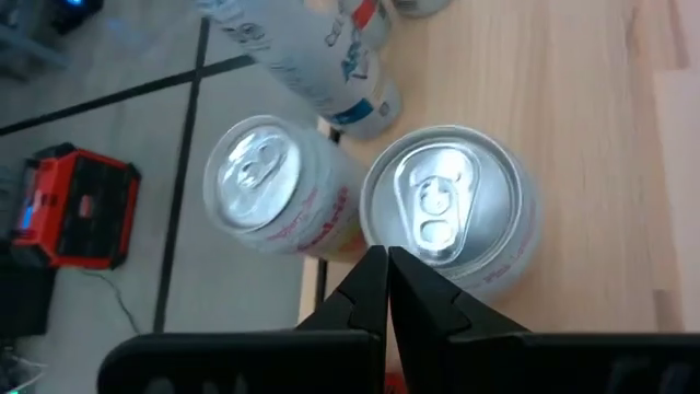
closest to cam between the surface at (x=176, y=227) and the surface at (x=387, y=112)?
the surface at (x=387, y=112)
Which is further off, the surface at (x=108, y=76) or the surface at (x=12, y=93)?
the surface at (x=12, y=93)
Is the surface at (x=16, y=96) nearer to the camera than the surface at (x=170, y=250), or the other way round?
the surface at (x=170, y=250)
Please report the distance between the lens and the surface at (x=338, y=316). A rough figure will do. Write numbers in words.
six centimetres
